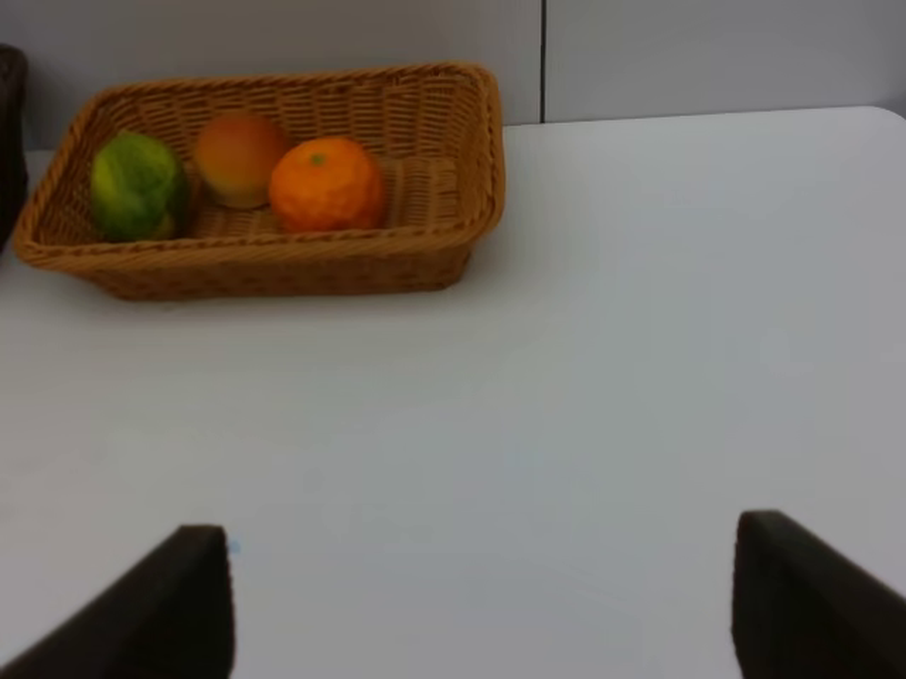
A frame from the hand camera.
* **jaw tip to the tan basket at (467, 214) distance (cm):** 43.6
